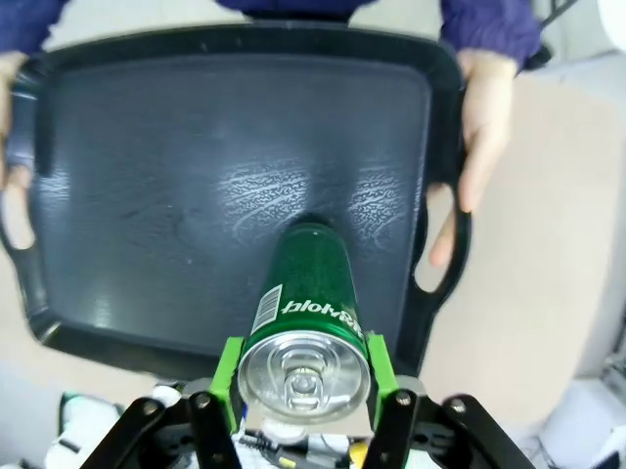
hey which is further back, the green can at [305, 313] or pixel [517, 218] pixel [517, 218]
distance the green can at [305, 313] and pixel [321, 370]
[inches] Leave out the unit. 0.8
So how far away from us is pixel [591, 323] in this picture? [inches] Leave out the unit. 19.0
